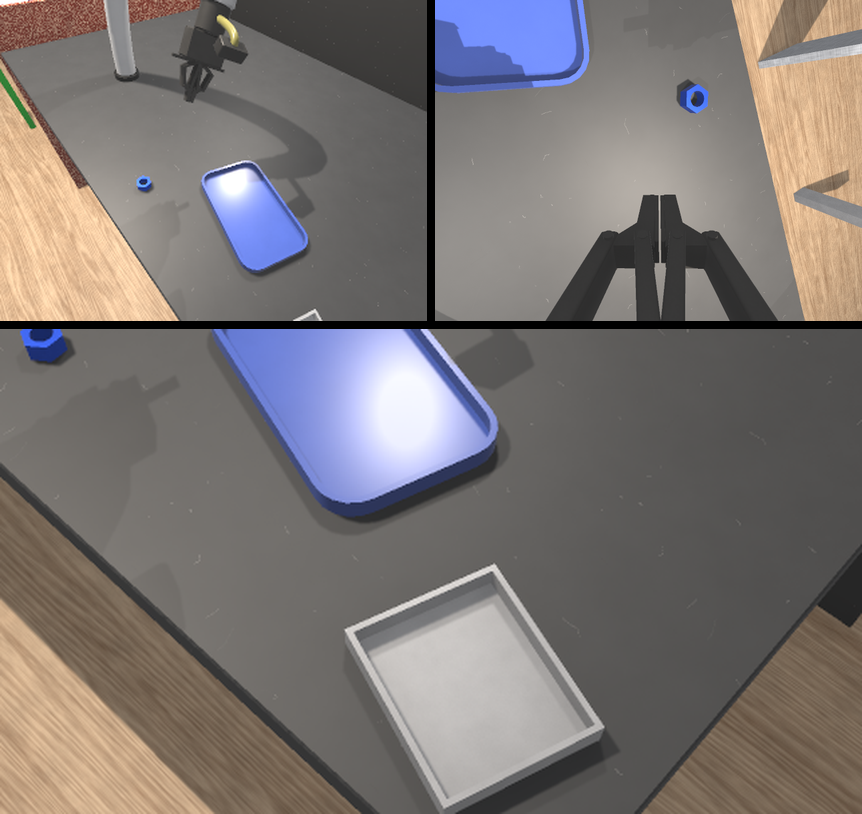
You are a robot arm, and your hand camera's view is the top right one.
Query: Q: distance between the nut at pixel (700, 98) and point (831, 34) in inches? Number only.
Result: 75.4
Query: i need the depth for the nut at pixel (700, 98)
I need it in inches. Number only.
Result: 13.7
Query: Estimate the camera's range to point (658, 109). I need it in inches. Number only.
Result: 13.2
